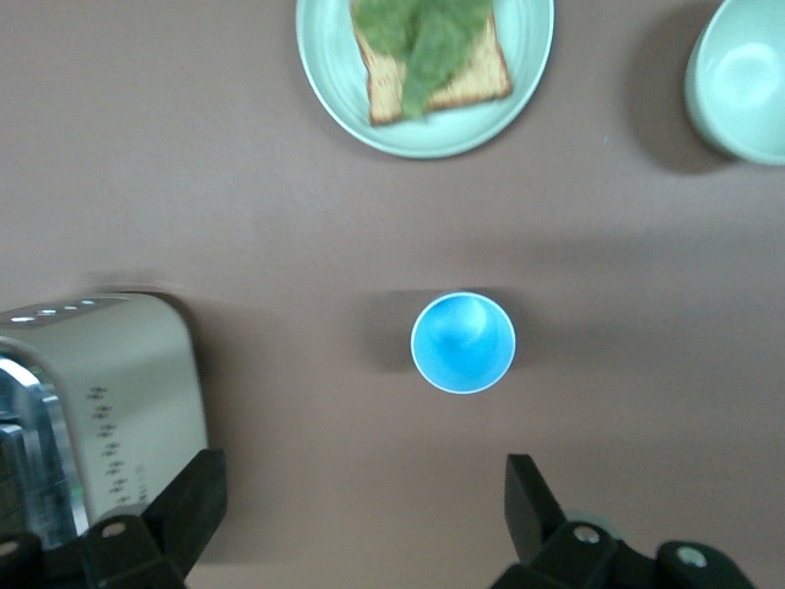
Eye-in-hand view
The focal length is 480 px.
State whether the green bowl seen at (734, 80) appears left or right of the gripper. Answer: Hmm, right.
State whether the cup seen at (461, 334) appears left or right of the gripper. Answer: Hmm, right.
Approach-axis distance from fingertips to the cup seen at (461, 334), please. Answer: I'd say 270 mm.
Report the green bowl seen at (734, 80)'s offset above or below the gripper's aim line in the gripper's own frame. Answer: Shift 217 mm up.
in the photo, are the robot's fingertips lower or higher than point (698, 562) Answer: The robot's fingertips are higher in the photo.
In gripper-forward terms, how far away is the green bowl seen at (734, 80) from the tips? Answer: 230 mm in the pointing direction.
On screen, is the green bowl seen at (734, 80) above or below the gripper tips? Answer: In the photo, the green bowl seen at (734, 80) is above the gripper tips.
